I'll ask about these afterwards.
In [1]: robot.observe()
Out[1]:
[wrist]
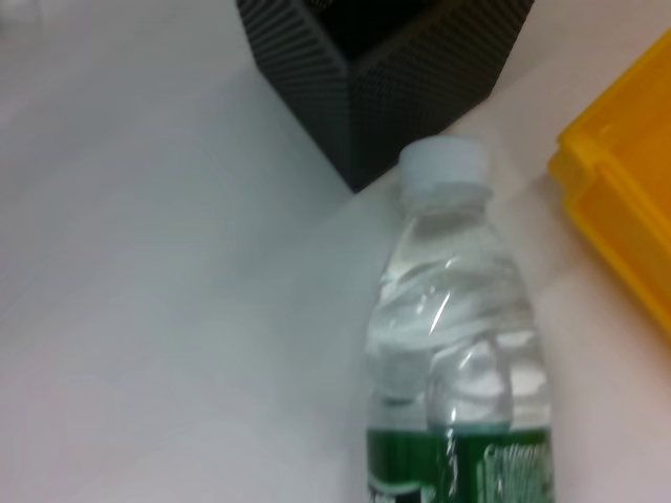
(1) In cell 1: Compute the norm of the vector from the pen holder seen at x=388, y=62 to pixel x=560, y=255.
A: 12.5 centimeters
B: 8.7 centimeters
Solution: A
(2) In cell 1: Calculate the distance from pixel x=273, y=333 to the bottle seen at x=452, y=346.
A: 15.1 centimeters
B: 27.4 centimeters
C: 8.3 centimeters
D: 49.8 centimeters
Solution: C
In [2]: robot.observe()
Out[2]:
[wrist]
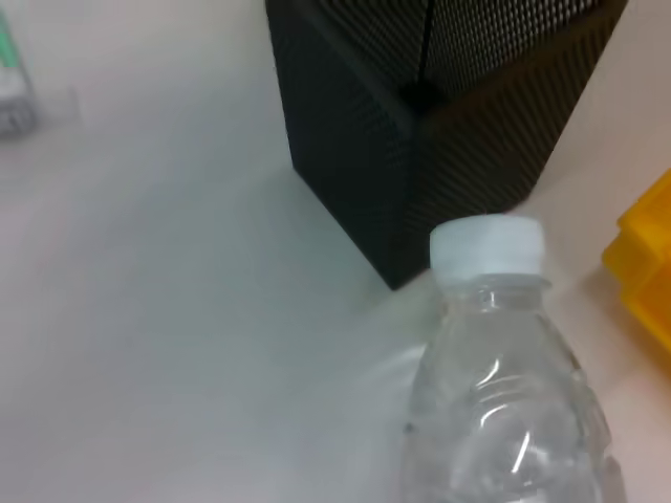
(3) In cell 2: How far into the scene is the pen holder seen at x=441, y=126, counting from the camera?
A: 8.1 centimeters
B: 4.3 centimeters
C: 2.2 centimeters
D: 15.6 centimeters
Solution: D
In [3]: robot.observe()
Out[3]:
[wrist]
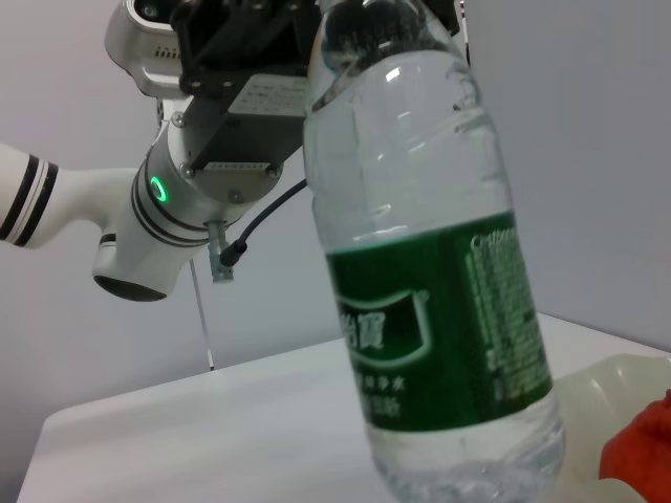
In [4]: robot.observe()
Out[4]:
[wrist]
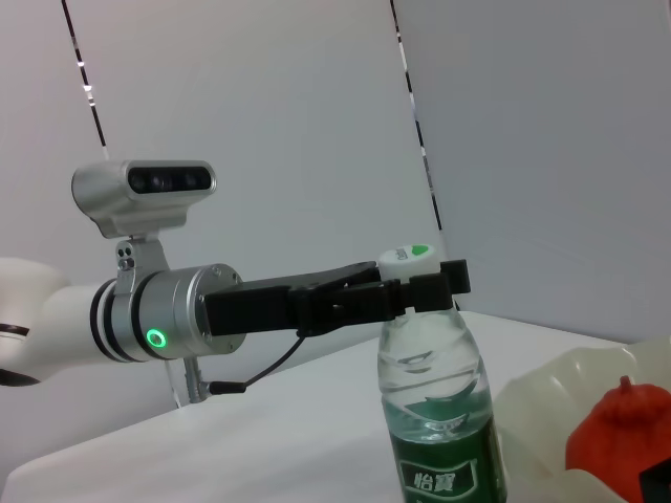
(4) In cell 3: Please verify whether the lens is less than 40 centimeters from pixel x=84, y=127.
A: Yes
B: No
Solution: B
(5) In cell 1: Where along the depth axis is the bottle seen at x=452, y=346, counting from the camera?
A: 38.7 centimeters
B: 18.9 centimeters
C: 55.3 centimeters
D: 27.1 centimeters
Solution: B
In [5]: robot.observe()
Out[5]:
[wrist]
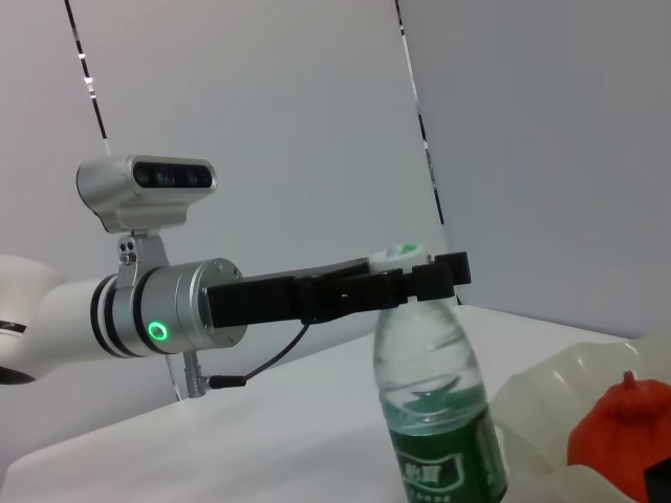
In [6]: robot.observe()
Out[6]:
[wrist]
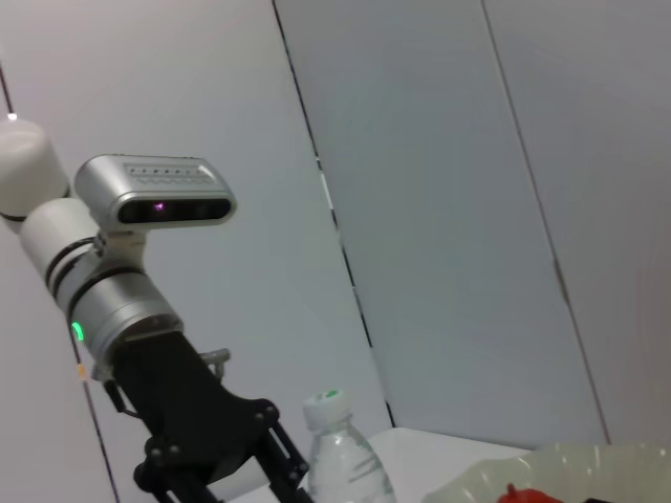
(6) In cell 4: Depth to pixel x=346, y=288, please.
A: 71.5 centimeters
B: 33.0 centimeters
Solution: B
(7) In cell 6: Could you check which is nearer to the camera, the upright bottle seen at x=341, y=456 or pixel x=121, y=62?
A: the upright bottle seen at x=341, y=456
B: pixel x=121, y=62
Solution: A
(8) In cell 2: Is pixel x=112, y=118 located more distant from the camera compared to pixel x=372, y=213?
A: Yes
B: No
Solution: A
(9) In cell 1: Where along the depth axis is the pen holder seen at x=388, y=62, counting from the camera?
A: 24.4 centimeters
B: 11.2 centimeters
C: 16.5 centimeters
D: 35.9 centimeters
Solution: C
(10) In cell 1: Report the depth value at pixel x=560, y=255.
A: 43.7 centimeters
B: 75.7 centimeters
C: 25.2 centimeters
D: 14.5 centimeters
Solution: C
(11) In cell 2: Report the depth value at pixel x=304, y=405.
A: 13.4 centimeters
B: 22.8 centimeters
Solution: B
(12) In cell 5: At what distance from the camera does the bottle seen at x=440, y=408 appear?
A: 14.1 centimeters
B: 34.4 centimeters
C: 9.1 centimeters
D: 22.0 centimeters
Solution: B
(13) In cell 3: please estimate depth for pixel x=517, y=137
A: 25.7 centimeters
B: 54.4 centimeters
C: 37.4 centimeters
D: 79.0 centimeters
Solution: D
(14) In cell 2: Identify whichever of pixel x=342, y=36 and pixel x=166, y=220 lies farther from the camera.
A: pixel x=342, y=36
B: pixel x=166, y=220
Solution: B
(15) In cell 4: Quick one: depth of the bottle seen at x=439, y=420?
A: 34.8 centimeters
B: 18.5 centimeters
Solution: A
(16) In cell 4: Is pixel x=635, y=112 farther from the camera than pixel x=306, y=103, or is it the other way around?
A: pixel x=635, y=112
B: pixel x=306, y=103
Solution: B
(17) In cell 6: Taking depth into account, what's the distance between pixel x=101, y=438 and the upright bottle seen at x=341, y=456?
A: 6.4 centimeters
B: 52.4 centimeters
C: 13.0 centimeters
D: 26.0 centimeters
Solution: B
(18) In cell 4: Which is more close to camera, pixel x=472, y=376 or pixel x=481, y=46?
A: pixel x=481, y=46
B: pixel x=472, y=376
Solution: B
